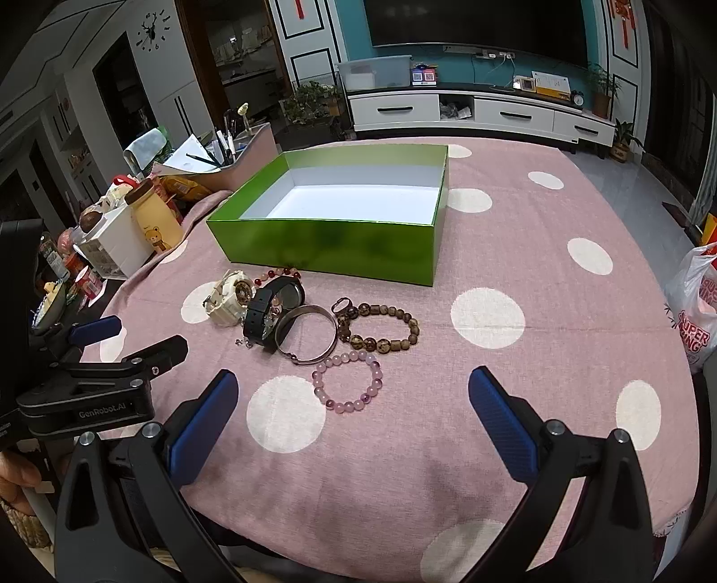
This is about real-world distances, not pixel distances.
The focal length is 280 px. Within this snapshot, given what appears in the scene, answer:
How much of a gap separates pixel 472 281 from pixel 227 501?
305 millimetres

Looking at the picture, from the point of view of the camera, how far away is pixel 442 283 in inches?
10.61

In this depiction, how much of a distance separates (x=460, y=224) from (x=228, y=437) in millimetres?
347

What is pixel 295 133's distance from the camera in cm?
163.8

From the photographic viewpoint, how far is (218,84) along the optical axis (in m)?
1.91

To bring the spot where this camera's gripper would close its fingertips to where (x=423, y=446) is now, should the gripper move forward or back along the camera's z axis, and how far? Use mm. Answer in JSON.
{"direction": "forward", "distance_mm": 43}

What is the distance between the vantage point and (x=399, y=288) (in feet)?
0.90

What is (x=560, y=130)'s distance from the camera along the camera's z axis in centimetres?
127.5

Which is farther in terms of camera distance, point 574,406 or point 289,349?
point 289,349

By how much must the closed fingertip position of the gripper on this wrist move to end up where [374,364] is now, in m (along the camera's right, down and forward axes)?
(0.015, 0.023, 0.090)

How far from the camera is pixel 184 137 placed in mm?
2198

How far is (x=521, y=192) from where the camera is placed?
0.36 metres

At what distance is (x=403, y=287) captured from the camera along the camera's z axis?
0.902 ft

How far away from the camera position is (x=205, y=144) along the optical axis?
56.3 cm

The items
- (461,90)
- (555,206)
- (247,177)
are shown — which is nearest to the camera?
(555,206)

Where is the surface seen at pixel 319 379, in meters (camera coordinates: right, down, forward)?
(-0.029, 0.073, 0.220)

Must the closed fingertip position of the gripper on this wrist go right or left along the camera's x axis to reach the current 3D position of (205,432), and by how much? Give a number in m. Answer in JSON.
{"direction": "left", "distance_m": 0.053}

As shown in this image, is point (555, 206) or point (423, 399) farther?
point (555, 206)

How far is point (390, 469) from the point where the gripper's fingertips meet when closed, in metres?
0.10

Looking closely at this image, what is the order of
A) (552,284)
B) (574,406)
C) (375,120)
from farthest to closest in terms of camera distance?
(375,120) > (552,284) > (574,406)

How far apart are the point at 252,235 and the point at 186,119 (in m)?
2.90

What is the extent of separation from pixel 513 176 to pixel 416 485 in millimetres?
471

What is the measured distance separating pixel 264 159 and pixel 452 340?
0.57 meters

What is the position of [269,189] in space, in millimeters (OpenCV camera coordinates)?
(-138, -165, 412)

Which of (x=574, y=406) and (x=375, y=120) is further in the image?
(x=375, y=120)

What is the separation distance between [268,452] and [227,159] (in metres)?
0.56

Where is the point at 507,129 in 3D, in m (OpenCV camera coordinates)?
(1.046, -1.101, 1.431)
